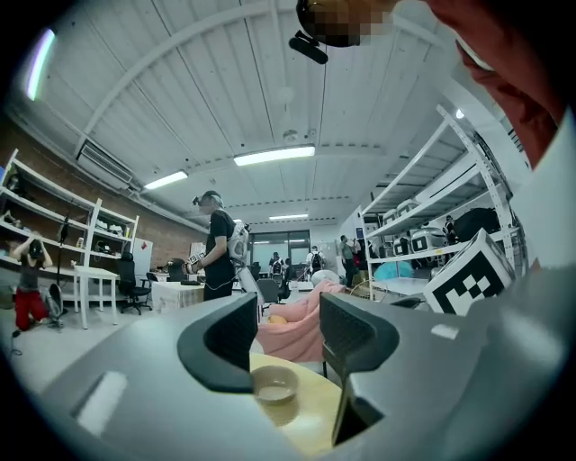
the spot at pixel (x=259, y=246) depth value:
5.44 m
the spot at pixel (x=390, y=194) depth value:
1.57 m
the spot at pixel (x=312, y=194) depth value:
3.71 m
